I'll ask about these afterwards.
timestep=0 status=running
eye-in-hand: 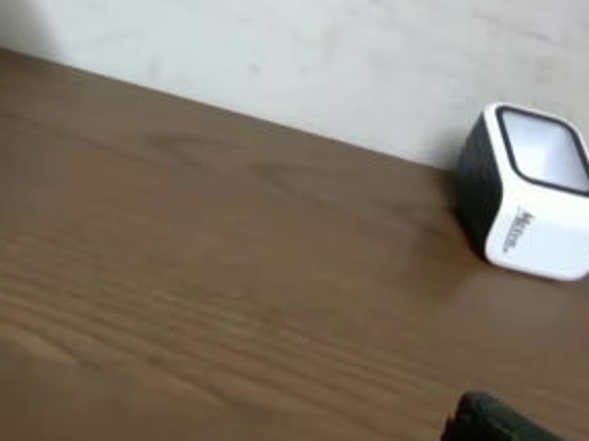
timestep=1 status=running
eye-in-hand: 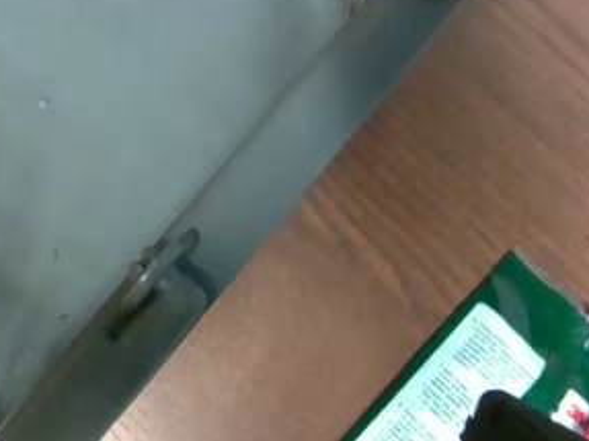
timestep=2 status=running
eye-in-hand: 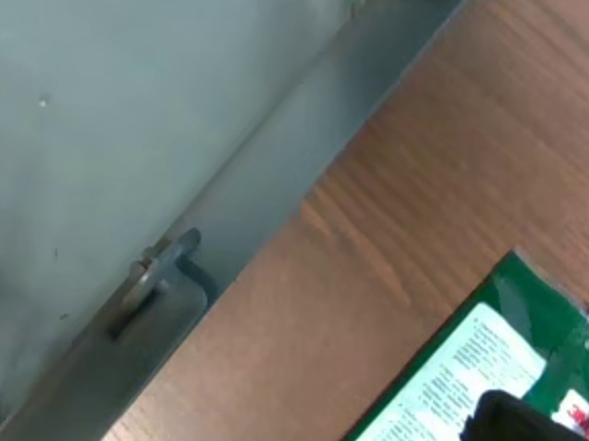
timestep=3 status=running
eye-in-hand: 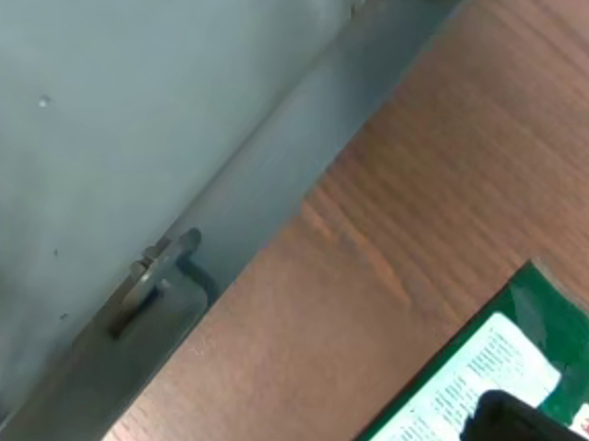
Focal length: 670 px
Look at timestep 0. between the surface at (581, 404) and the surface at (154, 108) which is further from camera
The surface at (154, 108).

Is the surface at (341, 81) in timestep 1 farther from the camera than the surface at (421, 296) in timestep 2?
No.

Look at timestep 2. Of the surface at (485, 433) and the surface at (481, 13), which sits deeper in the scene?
The surface at (481, 13).

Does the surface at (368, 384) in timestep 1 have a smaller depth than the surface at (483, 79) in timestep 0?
Yes.

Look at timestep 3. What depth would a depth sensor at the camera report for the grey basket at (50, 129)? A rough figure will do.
Approximately 39 cm.

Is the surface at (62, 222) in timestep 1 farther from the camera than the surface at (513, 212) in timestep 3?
No.

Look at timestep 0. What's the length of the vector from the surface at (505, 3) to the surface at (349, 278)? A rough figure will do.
Approximately 29 cm.

